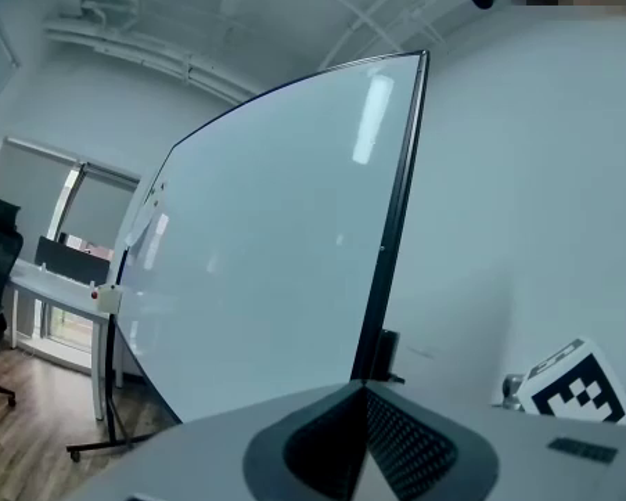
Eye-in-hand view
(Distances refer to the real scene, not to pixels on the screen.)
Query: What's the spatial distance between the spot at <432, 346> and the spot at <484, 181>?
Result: 63.6 cm
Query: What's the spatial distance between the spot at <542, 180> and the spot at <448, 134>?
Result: 55.0 cm
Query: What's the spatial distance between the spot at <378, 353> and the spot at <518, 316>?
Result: 51.4 cm
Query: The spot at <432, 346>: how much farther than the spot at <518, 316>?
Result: 19.9 cm
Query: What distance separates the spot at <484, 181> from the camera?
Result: 59.7 cm
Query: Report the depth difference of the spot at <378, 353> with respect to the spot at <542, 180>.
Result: -21.7 cm
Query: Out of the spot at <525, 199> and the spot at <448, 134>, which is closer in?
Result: the spot at <525, 199>
